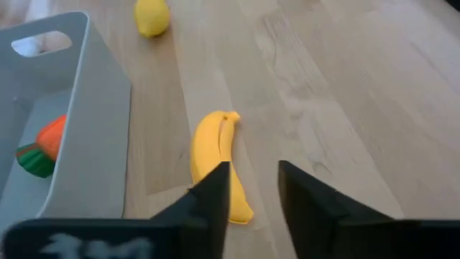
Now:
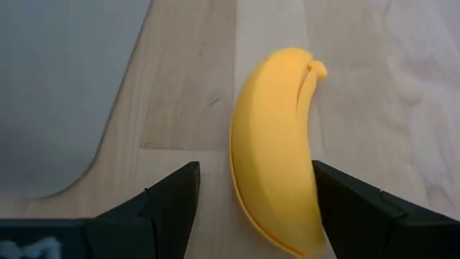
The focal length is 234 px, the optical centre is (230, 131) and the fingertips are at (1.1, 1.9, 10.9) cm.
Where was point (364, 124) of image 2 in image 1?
[271, 138]
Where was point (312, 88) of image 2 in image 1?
[230, 129]
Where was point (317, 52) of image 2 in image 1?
[236, 101]
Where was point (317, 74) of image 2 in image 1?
[232, 119]
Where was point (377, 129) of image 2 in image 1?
[279, 139]
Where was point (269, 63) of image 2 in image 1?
[200, 126]
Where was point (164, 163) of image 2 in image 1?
[163, 200]
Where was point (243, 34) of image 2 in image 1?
[189, 103]
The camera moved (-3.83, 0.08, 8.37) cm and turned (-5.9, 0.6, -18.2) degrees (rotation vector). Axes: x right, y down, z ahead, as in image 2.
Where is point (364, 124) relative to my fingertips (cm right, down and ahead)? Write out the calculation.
Match in image 1: (271, 138)
Lens distortion: small
Corrected for the turn = (271, 138) rotated by (5.9, -0.6, 18.2) degrees = (268, 126)
Shift in x = 268 − 364 = -96 px
Pixels from centre = 268 − 230 = 38 px
Depth = (focal length × move right − pixels from centre × move ahead) ÷ shift = (234 × (-3.83) − 38 × 8.37) ÷ (-96) = (-896.22 − 318.06) ÷ (-96) = -1214.28 ÷ (-96) = 12.6 cm
Right of the camera = (x − centre x) × depth ÷ focal length = (364 − 230) × 12.6 ÷ 234 = 7.2 cm
Down from the camera = (y − centre y) × depth ÷ focal length = (124 − 131) × 12.6 ÷ 234 = -0.4 cm
Offset = (right, down, depth) − fingertips = (7.2, -0.4, 12.6) − (1.1, 1.9, 10.9) = (6.1, -2.3, 1.7) cm
Between the fingers? no
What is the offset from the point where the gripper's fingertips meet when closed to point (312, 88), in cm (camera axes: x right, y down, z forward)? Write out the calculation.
Match in image 1: (230, 129)
Lens distortion: small
Corrected for the turn = (230, 129) rotated by (5.9, -0.6, 18.2) degrees = (232, 105)
Shift in x = 232 − 312 = -80 px
Pixels from centre = 232 − 230 = 2 px
Depth = (focal length × move right − pixels from centre × move ahead) ÷ shift = (234 × (-3.83) − 2 × 8.37) ÷ (-80) = (-896.22 − 16.74) ÷ (-80) = -912.96 ÷ (-80) = 11.4 cm
Right of the camera = (x − centre x) × depth ÷ focal length = (312 − 230) × 11.4 ÷ 234 = 4.0 cm
Down from the camera = (y − centre y) × depth ÷ focal length = (88 − 131) × 11.4 ÷ 234 = -2.1 cm
Offset = (right, down, depth) − fingertips = (4.0, -2.1, 11.4) − (1.1, 1.9, 10.9) = (2.9, -4.0, 0.5) cm
Between the fingers? no
